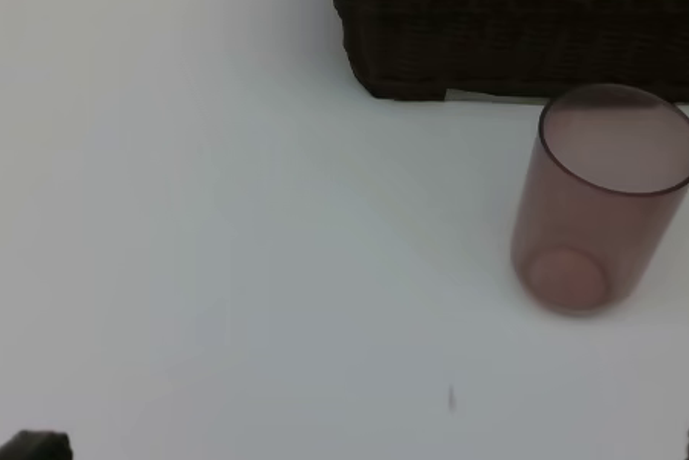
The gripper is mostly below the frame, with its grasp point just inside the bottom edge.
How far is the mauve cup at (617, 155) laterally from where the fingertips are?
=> 11.9 cm right.
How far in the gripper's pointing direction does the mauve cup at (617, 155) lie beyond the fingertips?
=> 30.0 cm.
